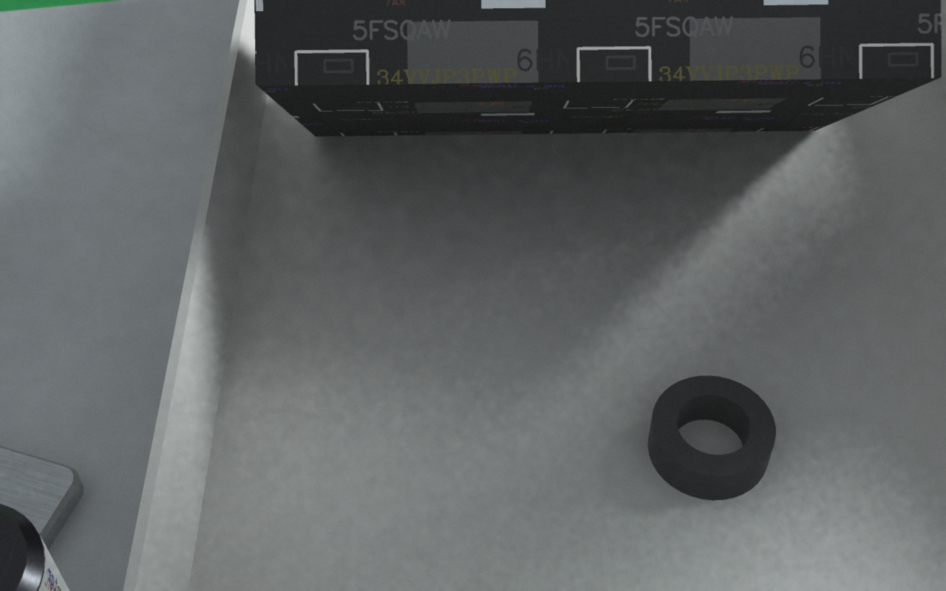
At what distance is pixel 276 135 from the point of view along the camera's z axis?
0.697 m

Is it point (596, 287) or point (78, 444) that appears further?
point (596, 287)

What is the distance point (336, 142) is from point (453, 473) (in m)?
0.230

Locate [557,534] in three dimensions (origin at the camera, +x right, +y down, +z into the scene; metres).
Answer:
(0.036, 0.102, 0.526)

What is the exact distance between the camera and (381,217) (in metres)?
0.653

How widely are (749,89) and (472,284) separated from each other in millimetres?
169

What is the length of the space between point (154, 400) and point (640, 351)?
231 millimetres

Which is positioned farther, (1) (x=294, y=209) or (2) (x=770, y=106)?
(1) (x=294, y=209)

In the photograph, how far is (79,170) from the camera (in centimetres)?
68.4

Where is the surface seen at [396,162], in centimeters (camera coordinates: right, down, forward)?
(-4.2, -7.4, 68.1)

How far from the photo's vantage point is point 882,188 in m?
0.664

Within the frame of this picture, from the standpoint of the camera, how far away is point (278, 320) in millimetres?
607

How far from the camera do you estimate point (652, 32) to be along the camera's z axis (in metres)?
0.509

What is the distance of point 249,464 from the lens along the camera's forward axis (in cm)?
55.1

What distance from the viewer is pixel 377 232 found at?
646mm

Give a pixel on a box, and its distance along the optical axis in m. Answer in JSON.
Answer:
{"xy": [589, 63], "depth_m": 0.509}

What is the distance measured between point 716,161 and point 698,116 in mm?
60

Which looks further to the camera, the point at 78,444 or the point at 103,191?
the point at 103,191
